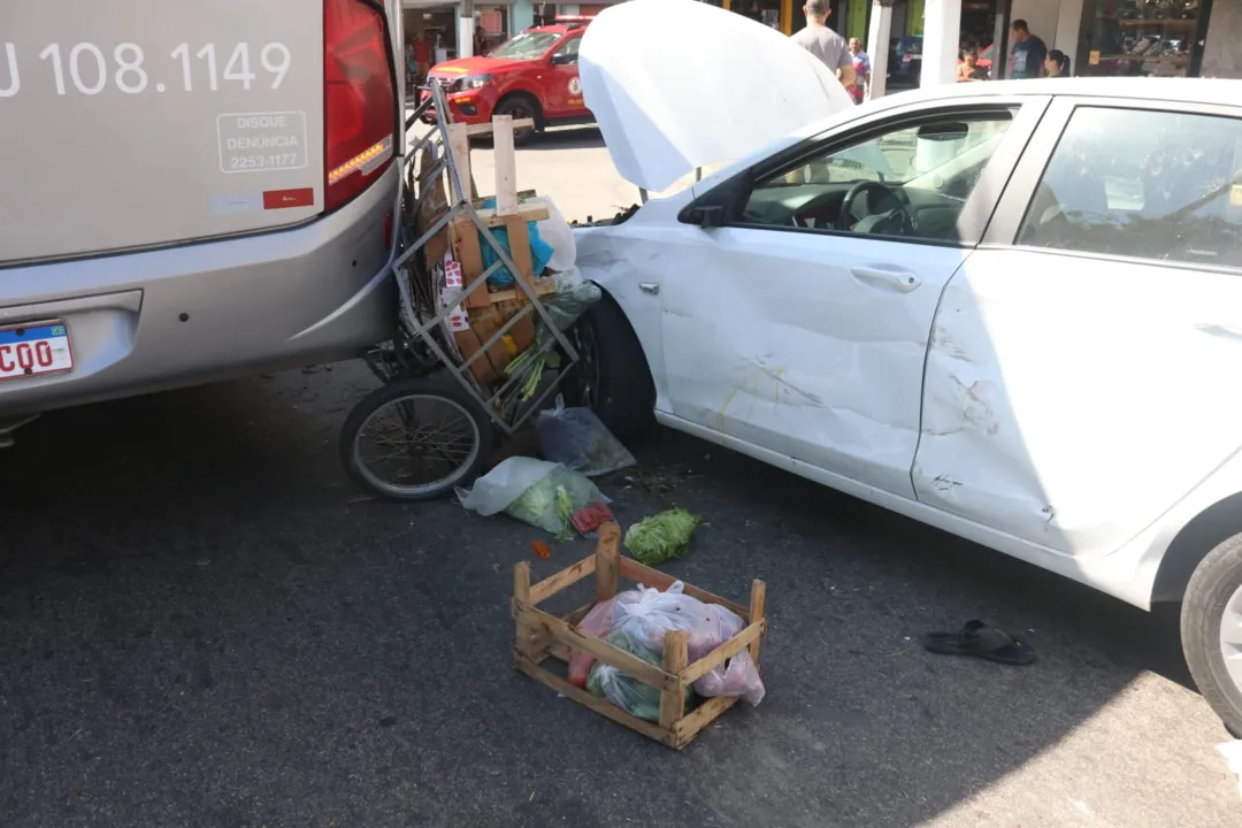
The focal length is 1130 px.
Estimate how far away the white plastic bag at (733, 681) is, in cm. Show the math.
Edges: (698, 694), (752, 658)
True span: about 16.9 cm
Span in pixels = sqrt((752 - 698)^2 + (694 - 658)^2) = 65 px
Distance from the camera = focal length * true span / span in pixels = 1130 * 16.9 / 65 = 293.8 cm
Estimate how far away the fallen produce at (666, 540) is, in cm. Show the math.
Edges: (624, 548), (700, 521)
True span: about 27.1 cm
Span in pixels = sqrt((700 - 624)^2 + (548 - 521)^2) = 81 px
Distance from the camera = focal length * true span / span in pixels = 1130 * 27.1 / 81 = 378.1 cm
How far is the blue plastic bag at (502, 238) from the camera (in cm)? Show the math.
Edges: (492, 198), (492, 287)
True span: about 34.0 cm
Span in pixels = 287 - 198 = 89 px
Distance from the camera = focal length * true span / span in pixels = 1130 * 34.0 / 89 = 431.7 cm
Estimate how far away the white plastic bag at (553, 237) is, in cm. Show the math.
Edges: (535, 196), (569, 271)
True span: about 33.0 cm
Span in pixels = sqrt((569 - 535)^2 + (271 - 196)^2) = 82 px
Distance from the camera = focal length * true span / span in pixels = 1130 * 33.0 / 82 = 454.8 cm
